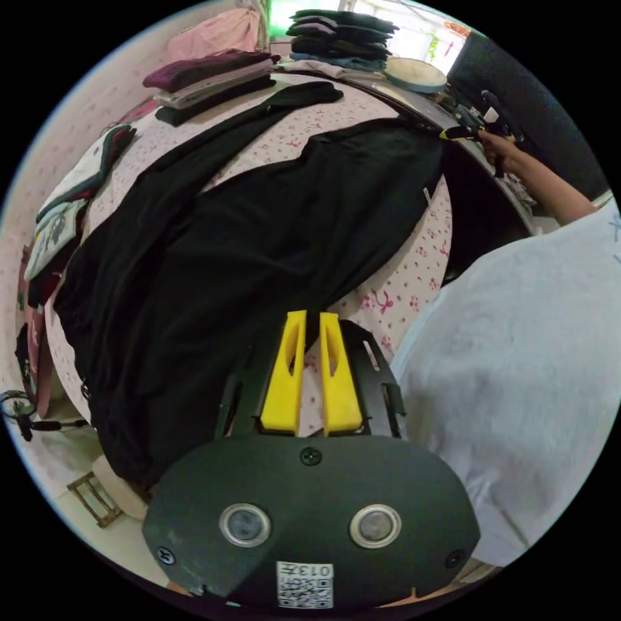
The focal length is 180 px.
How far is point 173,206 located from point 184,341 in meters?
0.196

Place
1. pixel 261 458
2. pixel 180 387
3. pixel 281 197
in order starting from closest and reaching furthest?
pixel 261 458 → pixel 180 387 → pixel 281 197

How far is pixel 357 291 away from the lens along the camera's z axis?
217 mm

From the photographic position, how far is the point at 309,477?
4.0 cm

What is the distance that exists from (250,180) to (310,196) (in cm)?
9.5

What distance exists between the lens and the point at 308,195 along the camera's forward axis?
22.1 cm

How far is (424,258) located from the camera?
23.4cm

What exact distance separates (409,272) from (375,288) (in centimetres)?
6.1

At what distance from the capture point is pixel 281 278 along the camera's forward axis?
0.669 ft

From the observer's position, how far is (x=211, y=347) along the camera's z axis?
7.50 inches

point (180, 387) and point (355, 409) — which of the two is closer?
point (355, 409)

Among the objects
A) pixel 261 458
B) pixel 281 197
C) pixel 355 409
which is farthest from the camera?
pixel 281 197

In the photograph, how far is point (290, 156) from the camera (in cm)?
23.6

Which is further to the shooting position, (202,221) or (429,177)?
(429,177)

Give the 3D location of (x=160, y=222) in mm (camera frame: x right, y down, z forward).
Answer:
(-217, -131, 184)

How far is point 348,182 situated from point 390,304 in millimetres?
192

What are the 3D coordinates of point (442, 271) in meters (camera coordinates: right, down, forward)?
(0.202, -0.068, 0.236)

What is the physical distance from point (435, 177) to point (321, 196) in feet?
0.855

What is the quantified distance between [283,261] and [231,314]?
0.284 feet

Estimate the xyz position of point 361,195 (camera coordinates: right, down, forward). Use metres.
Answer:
(0.071, -0.172, 0.223)

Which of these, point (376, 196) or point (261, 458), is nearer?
point (261, 458)

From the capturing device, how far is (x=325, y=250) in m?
0.215

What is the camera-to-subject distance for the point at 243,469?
40 mm
